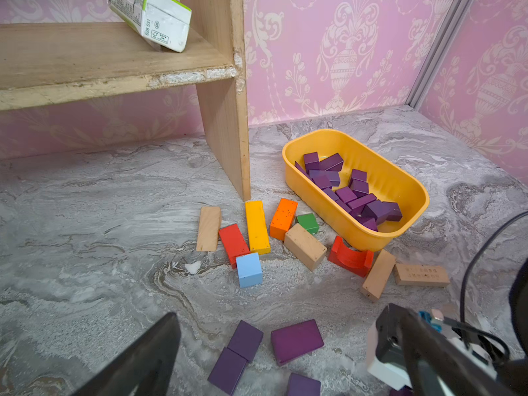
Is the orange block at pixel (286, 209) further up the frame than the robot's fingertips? Yes
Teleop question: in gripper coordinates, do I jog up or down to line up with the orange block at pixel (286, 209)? down
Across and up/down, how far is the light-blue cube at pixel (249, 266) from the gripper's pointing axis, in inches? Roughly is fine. 2 to the left / 5 down
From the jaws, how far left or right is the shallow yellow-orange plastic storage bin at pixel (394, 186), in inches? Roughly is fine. 8 to the right
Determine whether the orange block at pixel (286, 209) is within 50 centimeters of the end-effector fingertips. Yes
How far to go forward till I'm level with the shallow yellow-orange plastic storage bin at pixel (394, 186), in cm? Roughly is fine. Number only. 32
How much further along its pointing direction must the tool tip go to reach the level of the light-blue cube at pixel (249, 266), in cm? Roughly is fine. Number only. 16
